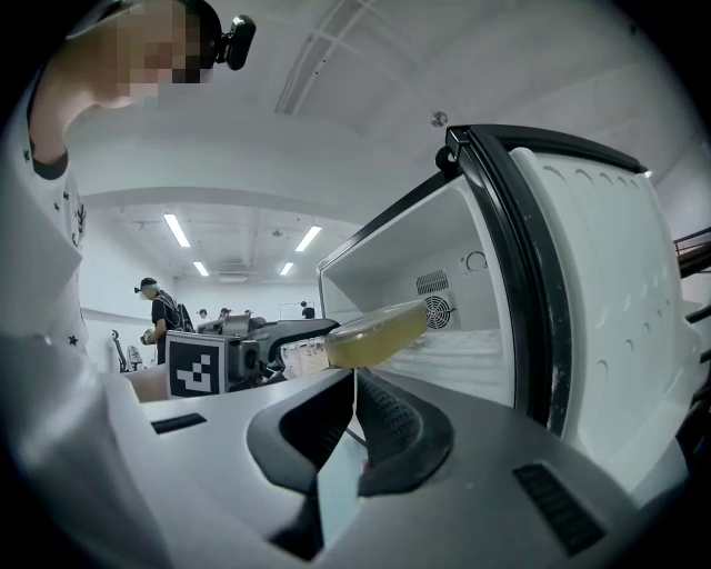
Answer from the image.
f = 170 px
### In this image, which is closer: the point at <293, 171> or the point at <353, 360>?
The point at <353, 360>.

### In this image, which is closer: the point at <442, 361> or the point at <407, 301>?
The point at <442, 361>.

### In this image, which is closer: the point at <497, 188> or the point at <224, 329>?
The point at <497, 188>.

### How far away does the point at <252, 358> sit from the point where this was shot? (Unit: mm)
131 millimeters.

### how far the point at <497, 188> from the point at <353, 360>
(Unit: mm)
201 millimeters.

